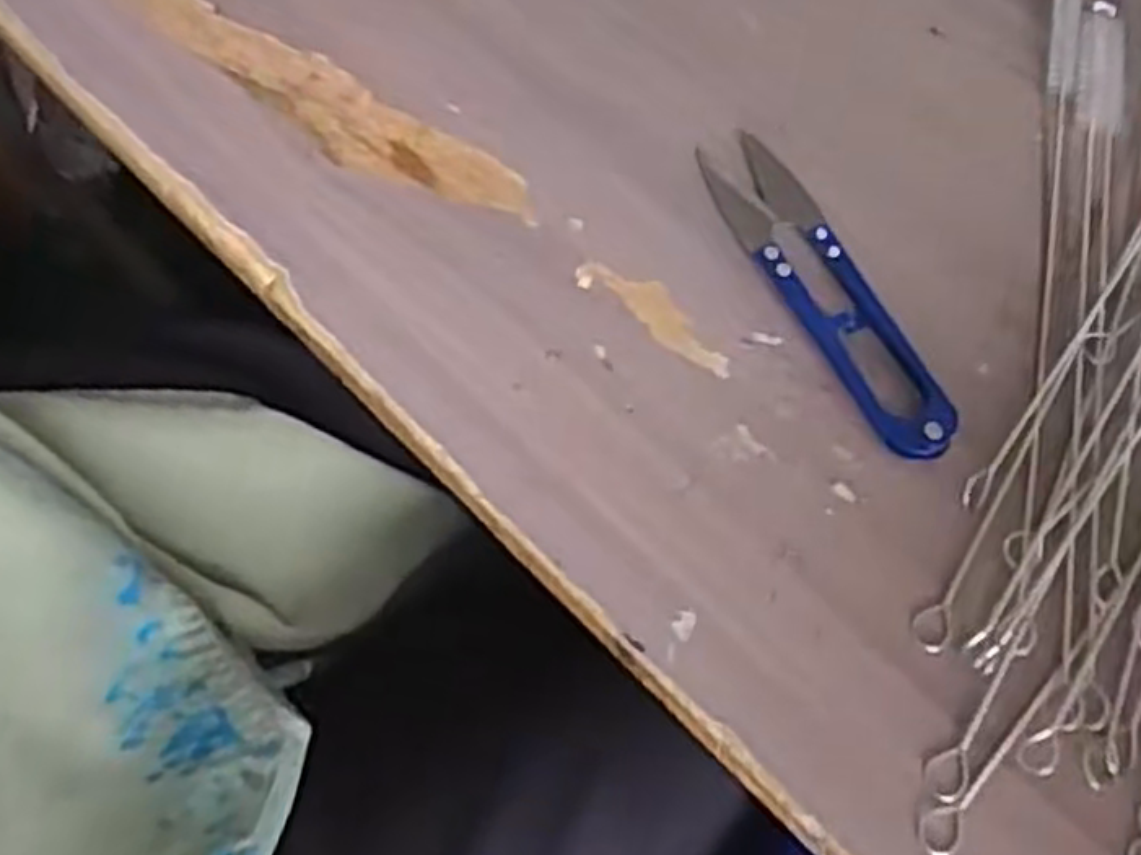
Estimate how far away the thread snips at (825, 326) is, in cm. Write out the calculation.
Edge pixels: (739, 144), (947, 451)
Real span ≈ 10.8 cm
Span in pixels = √((947 − 739)² + (451 − 144)²) = 371 px
Focal length ≈ 1130 px
Depth = focal length × real span / span in pixels = 1130 × 10.8 / 371 = 32.9 cm
